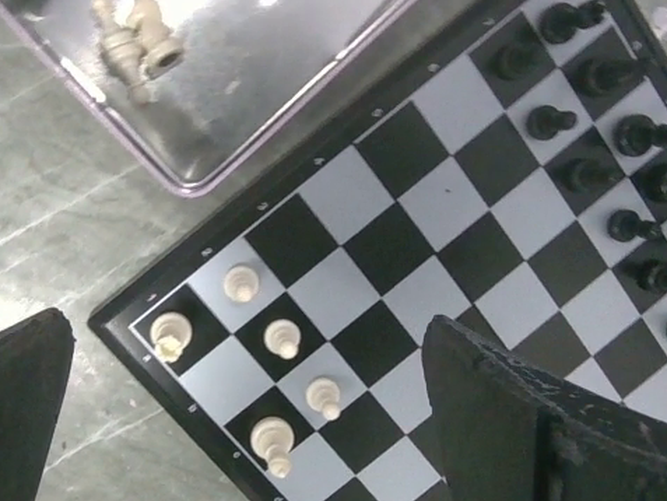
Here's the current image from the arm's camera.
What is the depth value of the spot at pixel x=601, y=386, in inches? 12.5 inches
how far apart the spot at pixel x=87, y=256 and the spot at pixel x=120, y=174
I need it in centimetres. 4.1 centimetres
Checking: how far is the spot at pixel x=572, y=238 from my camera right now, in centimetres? 30.0 centimetres
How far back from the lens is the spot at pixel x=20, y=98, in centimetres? 24.9 centimetres
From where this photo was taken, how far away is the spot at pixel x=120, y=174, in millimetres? 264 millimetres
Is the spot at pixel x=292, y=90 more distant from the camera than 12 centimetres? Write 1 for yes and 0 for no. 1
